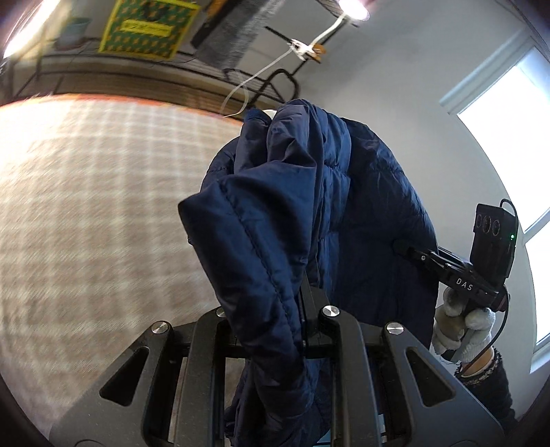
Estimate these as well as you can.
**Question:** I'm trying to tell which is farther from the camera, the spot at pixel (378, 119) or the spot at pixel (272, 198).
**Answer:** The spot at pixel (378, 119).

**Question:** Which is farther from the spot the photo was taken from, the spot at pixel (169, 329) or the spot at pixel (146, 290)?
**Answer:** The spot at pixel (146, 290).

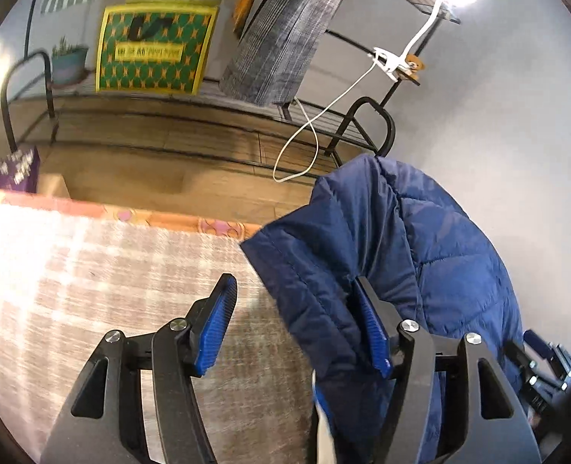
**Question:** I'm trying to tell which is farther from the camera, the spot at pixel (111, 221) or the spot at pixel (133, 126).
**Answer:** The spot at pixel (133, 126).

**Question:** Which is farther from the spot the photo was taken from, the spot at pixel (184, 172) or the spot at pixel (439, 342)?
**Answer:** The spot at pixel (184, 172).

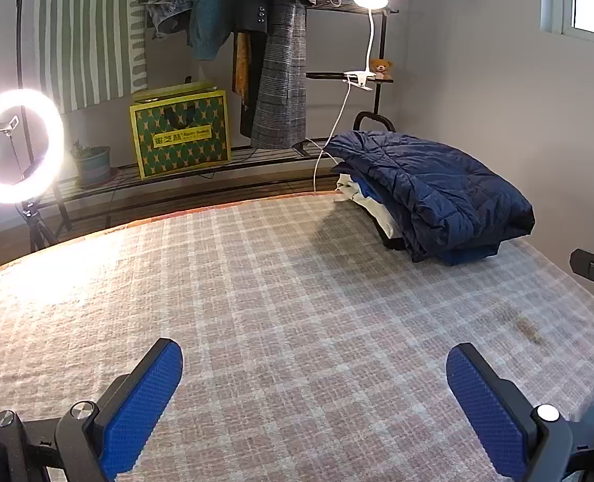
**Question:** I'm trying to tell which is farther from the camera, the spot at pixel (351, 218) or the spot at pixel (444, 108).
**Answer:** The spot at pixel (444, 108).

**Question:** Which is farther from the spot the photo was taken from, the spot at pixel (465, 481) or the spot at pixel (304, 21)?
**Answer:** The spot at pixel (304, 21).

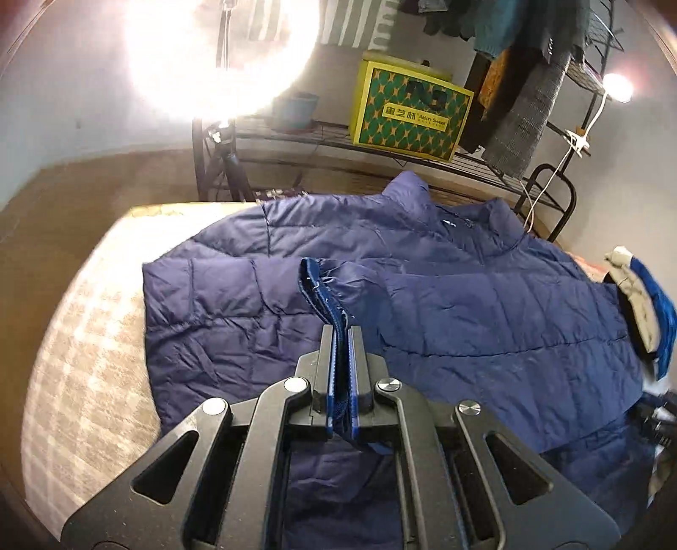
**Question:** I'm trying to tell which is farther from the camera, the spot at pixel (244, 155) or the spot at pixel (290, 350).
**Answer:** The spot at pixel (244, 155).

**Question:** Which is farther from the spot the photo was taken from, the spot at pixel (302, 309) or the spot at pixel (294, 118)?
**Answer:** The spot at pixel (294, 118).

